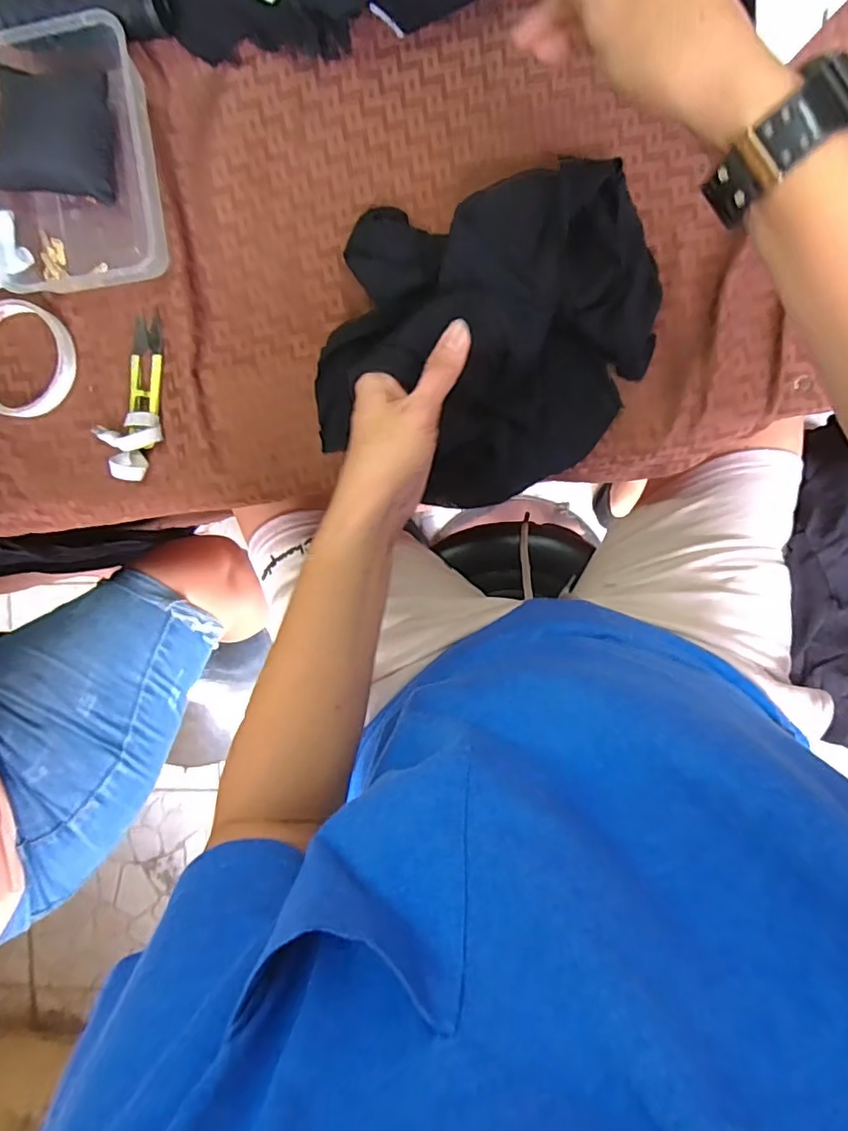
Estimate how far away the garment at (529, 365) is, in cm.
40.0
